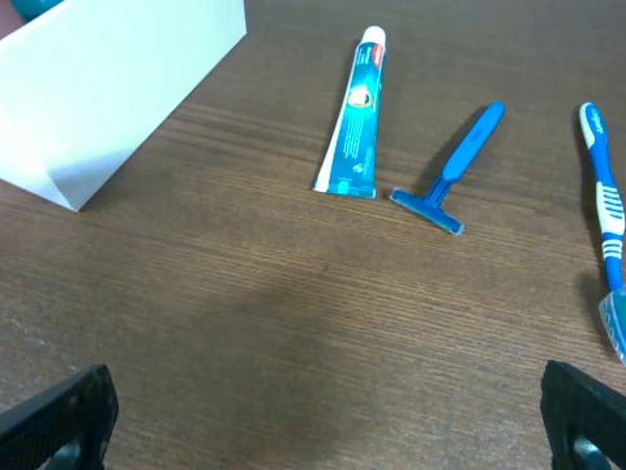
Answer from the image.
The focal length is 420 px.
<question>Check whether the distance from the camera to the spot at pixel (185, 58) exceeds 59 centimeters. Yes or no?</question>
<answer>No.</answer>
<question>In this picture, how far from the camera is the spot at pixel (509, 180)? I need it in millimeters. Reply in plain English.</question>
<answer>The depth of the spot at pixel (509, 180) is 257 millimeters.</answer>
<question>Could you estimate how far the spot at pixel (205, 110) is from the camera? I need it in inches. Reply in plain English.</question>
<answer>From the lens, the spot at pixel (205, 110) is about 11.0 inches away.</answer>
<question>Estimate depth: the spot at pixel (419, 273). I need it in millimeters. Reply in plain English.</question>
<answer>The spot at pixel (419, 273) is at a depth of 219 millimeters.</answer>
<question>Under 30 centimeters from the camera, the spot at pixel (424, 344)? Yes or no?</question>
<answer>Yes.</answer>
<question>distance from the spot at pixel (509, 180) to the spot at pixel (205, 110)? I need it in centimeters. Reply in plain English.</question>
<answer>The segment joining the spot at pixel (509, 180) and the spot at pixel (205, 110) has a length of 19.8 centimeters.</answer>
